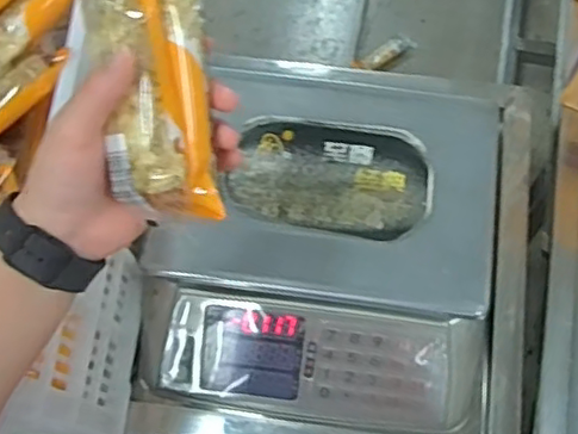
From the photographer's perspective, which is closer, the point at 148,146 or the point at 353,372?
the point at 148,146

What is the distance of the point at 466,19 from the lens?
4.636 feet

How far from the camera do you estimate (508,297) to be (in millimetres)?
692

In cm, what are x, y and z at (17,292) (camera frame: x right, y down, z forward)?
(-14.0, 3.9, 36.6)

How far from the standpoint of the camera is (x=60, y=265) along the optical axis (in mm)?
363

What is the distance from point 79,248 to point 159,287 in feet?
0.98

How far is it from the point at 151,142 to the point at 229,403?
1.278ft

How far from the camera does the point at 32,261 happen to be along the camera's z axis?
0.36m

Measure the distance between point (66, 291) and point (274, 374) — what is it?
12.75 inches

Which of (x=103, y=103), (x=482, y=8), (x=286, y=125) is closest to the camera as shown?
(x=103, y=103)

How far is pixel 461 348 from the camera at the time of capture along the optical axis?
0.65m

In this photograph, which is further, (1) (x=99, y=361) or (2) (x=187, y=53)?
(1) (x=99, y=361)

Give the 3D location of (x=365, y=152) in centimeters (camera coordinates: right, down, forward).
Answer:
(7.5, -6.3, 68.4)

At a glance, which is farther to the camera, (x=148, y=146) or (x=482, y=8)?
(x=482, y=8)

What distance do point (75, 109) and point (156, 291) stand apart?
0.35 m

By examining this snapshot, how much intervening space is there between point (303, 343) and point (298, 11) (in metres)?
1.01

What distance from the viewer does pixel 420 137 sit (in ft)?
2.24

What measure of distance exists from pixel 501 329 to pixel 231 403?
0.27 meters

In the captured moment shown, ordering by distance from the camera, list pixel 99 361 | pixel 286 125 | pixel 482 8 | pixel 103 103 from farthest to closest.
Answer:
pixel 482 8 > pixel 286 125 > pixel 99 361 > pixel 103 103

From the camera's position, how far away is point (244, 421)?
67.7 cm

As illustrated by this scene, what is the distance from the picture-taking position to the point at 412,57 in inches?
55.48

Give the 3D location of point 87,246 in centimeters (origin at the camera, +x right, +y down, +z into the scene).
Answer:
(-10.7, 1.6, 37.7)

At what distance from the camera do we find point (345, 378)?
0.66m
